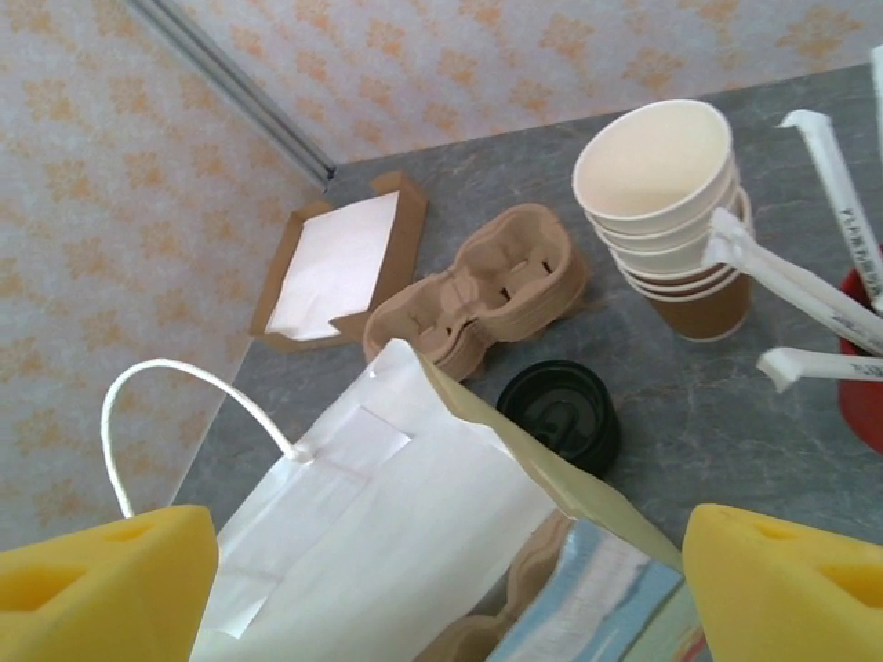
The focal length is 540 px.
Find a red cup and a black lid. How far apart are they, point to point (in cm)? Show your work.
Red cup: at (860, 396), depth ≈ 29.8 cm
Black lid: at (556, 400), depth ≈ 43.0 cm
Difference across the image ≈ 14.5 cm
Depth difference = 43.0 − 29.8 = 13.2 cm
Total distance = √(difference across the image² + depth difference²) = √(14.5² + 13.2²) = 19.6 cm
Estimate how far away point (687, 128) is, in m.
0.312
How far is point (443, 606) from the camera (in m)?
0.355
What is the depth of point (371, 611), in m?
0.314
